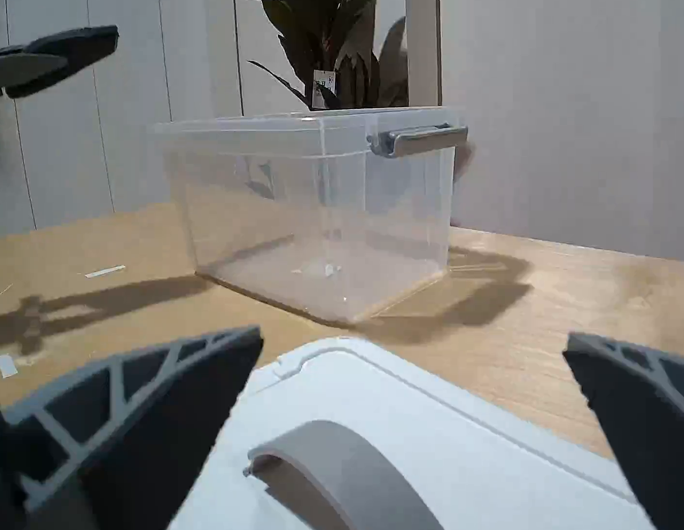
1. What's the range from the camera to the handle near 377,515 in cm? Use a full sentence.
The handle near 377,515 appears at a camera distance of 14.7 cm.
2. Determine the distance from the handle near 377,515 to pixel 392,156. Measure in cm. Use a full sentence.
The actual distance between the handle near 377,515 and pixel 392,156 is close to 24.0 cm.
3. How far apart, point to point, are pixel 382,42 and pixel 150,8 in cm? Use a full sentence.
The real-world distance between pixel 382,42 and pixel 150,8 is approximately 168.7 cm.
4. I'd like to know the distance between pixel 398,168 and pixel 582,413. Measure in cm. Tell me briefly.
From pixel 398,168 to pixel 582,413 it is 22.0 cm.
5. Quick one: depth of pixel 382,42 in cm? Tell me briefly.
The camera is separated from pixel 382,42 by 159.1 cm.
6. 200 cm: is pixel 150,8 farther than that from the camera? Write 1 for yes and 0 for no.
1
